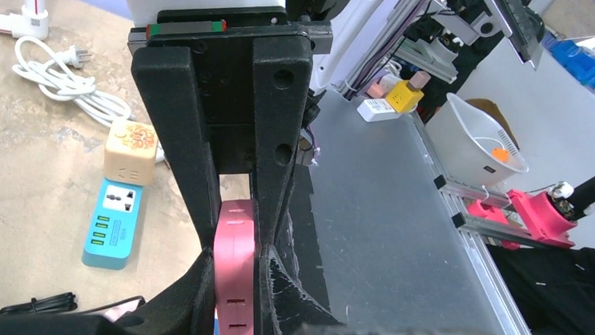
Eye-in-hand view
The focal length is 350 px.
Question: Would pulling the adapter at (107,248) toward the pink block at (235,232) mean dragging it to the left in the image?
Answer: No.

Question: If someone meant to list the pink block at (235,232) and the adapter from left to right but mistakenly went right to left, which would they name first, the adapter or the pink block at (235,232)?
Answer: The pink block.

